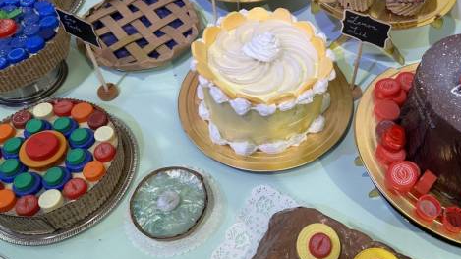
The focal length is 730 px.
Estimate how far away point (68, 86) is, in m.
1.100
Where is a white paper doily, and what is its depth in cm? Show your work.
Location: (189, 240)
Endpoints: (138, 248), (221, 204)
Apparent size = √((221 - 138)² + (248 - 204)²) = 94 px
Physical size ≈ 12.0 cm
Distance = focal length × physical size / apparent size = 730 × 12.0 / 94 = 93.2 cm
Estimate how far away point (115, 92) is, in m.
1.089
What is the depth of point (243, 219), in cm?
95.0
